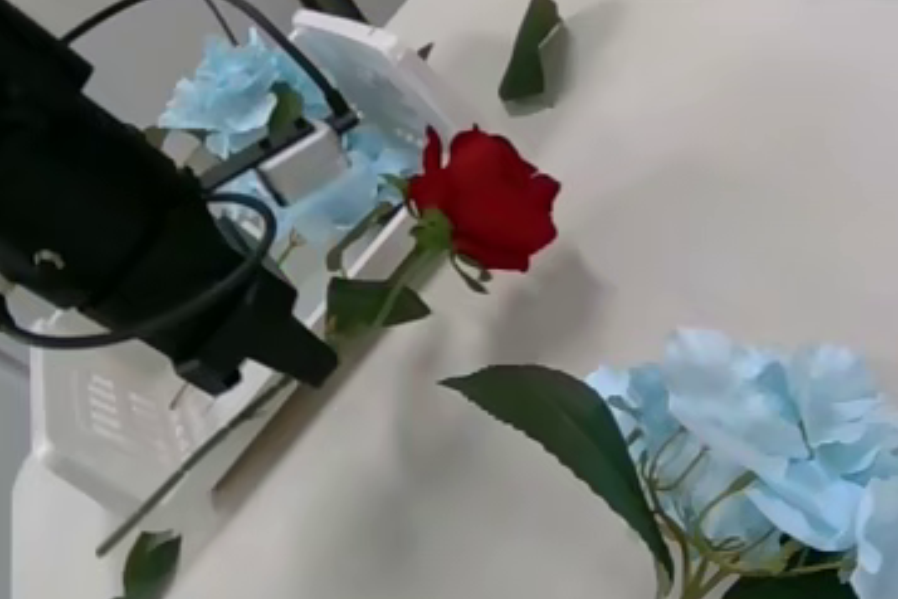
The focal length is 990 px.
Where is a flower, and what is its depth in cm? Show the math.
Location: (489, 202)
Edges: (450, 233), (516, 155)
Size in the image = √((516 - 450)² + (233 - 155)²) = 102 px
Real size ≈ 5.5 cm
Distance from the camera = focal length × real size / size in the image = 990 × 5.5 / 102 = 53.4 cm
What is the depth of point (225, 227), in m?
0.471
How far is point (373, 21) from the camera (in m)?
2.354
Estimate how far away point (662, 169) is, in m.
0.575
